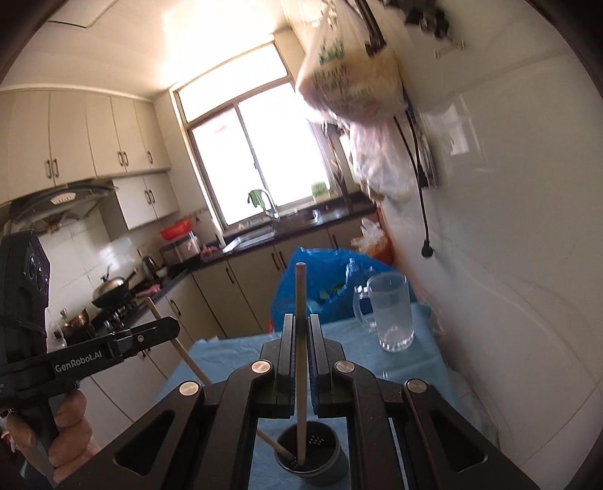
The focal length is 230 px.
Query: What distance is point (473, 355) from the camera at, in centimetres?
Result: about 39.6 cm
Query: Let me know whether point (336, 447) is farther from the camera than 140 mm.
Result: yes
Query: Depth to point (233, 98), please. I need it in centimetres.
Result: about 171.2 cm
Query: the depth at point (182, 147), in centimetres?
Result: about 184.0 cm
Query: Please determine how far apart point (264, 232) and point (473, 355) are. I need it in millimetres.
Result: about 1575 mm
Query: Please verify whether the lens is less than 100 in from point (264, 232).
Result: yes
